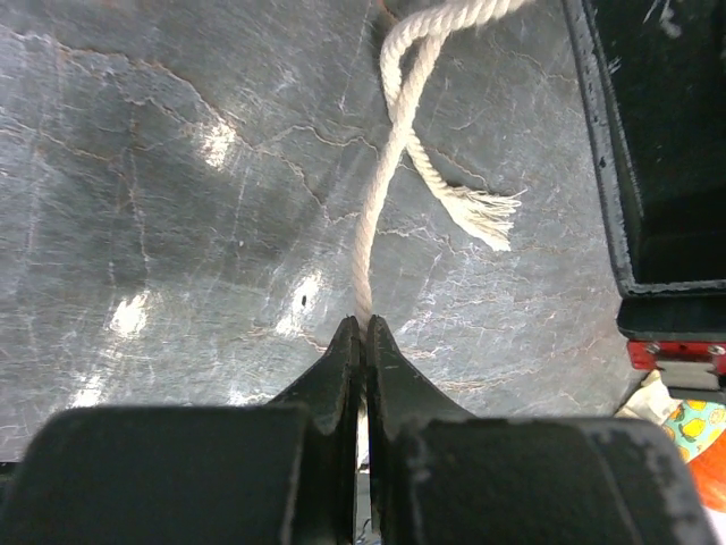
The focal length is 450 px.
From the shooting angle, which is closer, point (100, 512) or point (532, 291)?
point (100, 512)

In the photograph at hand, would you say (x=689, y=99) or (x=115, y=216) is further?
(x=115, y=216)

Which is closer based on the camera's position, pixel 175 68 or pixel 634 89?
pixel 634 89

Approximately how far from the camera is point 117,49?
0.107 m

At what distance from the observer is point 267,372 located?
17.9 cm

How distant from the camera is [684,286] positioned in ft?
0.278

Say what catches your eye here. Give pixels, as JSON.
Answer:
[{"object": "white frayed rope", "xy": [369, 217]}]

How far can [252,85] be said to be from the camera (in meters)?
0.127

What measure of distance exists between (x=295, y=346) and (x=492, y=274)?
0.112 metres

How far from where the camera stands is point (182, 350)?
0.154m

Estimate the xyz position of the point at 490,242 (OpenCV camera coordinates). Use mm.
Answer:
(59, -15, 219)

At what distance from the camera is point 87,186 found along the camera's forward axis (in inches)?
4.58

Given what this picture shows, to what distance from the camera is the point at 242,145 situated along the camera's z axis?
0.437 feet

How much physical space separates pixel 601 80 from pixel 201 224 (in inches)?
4.43

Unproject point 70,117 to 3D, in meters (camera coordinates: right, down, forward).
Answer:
(-0.073, -0.038, 0.108)

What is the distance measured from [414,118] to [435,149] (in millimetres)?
17

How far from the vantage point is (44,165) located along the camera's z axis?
0.109 metres

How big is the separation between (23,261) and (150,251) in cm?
3.1
